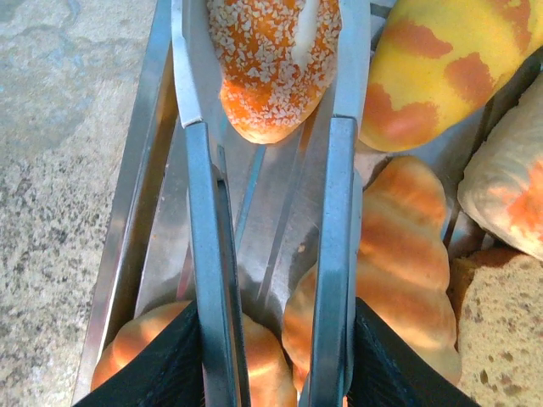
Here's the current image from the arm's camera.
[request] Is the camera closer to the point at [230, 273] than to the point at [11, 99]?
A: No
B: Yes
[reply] B: Yes
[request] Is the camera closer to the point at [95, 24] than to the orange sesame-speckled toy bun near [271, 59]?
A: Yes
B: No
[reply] B: No
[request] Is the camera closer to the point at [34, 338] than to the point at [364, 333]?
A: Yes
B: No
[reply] B: No
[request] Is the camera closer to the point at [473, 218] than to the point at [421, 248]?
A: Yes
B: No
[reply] B: No
